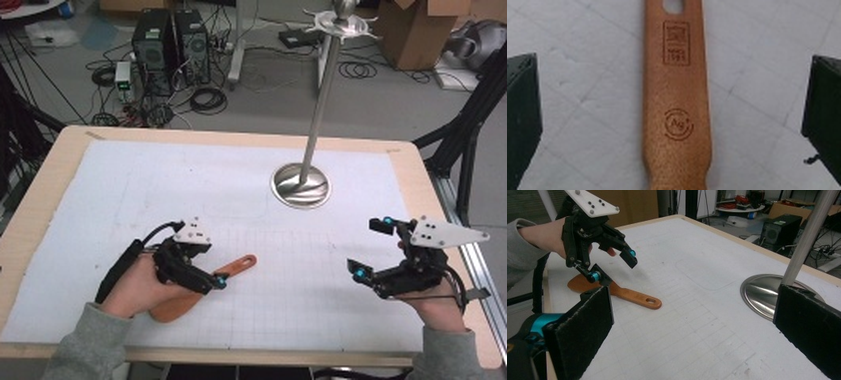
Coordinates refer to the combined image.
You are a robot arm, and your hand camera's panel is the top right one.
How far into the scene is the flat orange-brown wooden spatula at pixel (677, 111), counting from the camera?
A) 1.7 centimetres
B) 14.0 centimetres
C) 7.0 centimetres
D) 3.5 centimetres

B)

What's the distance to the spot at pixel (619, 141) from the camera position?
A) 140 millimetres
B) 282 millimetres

A)

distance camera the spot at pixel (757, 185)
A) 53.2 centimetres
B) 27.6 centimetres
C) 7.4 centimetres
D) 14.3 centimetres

D)

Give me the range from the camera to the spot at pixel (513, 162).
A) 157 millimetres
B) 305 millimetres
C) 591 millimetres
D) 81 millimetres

D)

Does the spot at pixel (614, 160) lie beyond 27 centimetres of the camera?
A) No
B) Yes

A)

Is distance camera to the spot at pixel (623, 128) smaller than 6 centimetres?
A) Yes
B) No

B)

